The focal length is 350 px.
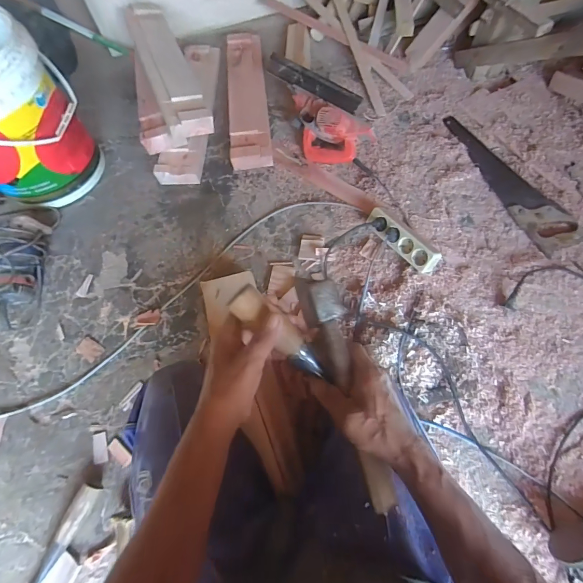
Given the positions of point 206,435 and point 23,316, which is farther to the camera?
point 23,316

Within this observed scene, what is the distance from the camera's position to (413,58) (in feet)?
3.51

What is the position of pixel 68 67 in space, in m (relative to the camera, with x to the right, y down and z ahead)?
(-0.753, -0.767, 1.194)

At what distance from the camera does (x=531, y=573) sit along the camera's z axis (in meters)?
0.32

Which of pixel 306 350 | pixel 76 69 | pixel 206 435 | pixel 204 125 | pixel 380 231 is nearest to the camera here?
pixel 206 435

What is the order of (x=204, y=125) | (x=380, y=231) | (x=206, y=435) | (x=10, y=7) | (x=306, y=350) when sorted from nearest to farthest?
(x=206, y=435) → (x=306, y=350) → (x=380, y=231) → (x=204, y=125) → (x=10, y=7)

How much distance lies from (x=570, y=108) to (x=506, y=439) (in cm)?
95.3

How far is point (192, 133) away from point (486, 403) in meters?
0.95

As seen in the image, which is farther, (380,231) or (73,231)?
(73,231)

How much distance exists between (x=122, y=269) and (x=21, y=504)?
0.49m

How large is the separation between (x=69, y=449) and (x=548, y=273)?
3.703 ft

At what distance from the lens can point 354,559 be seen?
400mm

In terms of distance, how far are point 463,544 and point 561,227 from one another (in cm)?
80.2

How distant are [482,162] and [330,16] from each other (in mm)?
733

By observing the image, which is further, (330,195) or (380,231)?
(330,195)

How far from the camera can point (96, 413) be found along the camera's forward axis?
30.87 inches

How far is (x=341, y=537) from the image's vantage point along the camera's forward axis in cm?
42.2

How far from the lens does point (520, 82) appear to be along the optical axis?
999 mm

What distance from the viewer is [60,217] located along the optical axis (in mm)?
981

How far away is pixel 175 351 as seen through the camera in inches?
32.22

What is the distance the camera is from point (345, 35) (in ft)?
3.58

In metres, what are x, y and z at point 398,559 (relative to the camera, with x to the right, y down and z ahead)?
(0.123, 0.301, 0.411)

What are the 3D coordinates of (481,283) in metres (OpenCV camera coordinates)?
(0.458, -0.021, 0.804)
